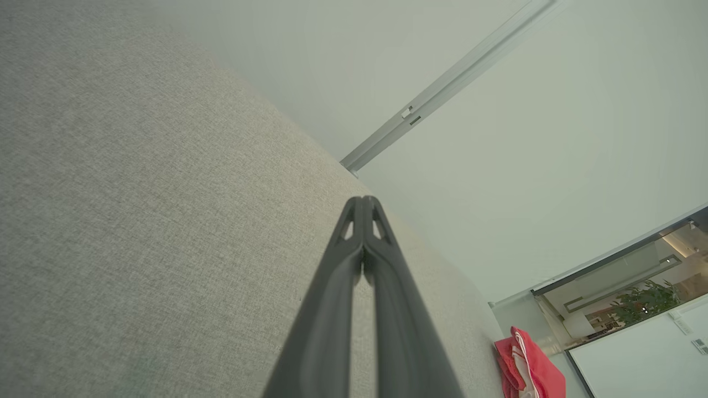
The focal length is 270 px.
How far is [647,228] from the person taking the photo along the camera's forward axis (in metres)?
0.980

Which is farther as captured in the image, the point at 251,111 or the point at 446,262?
the point at 446,262

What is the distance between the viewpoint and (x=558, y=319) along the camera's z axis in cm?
366.4

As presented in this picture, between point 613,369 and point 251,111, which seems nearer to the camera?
point 251,111

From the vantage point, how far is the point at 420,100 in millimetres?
726

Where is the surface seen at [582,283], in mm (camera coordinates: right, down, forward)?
(3222, 1331, 3711)

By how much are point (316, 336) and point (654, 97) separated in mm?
1106

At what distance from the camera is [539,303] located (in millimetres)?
3916

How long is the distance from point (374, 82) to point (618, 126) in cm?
73.2

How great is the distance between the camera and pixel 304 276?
25.8 cm

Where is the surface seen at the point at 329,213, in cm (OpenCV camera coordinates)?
(-3.2, 3.1, 35.0)

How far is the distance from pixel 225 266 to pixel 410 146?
0.688m

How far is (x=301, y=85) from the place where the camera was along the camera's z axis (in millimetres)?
698

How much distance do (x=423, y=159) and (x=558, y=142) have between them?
0.402 m

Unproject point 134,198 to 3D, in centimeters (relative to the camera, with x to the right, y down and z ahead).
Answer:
(-15.4, 0.6, 18.5)

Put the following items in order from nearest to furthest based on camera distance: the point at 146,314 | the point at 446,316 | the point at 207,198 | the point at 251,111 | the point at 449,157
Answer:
1. the point at 146,314
2. the point at 207,198
3. the point at 251,111
4. the point at 446,316
5. the point at 449,157

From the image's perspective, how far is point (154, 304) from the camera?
0.161 meters

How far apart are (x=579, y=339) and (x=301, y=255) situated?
15.383 ft

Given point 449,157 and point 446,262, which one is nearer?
point 446,262

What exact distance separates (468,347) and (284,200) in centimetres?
38.6

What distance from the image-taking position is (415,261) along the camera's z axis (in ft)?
1.563

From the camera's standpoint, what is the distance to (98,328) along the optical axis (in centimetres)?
13.7

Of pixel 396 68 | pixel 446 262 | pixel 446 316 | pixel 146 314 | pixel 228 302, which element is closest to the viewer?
pixel 146 314
